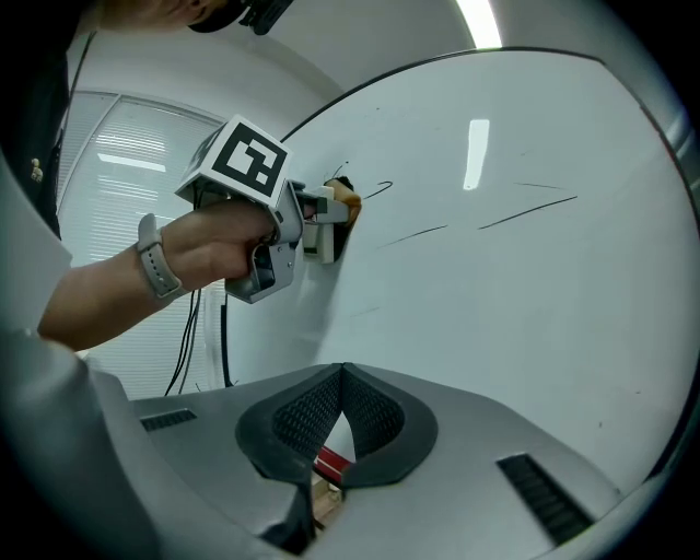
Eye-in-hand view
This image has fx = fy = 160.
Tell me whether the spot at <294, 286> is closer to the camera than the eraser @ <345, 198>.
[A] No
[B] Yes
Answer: A
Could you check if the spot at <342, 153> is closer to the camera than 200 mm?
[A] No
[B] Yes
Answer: A
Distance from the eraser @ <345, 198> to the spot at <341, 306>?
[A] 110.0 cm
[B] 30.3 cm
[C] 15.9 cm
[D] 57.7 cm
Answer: C
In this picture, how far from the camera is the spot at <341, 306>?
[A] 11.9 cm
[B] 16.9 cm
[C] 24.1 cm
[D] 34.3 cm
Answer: C
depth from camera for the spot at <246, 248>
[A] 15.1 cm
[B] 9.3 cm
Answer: A
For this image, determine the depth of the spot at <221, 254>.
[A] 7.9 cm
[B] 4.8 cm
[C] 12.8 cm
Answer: C
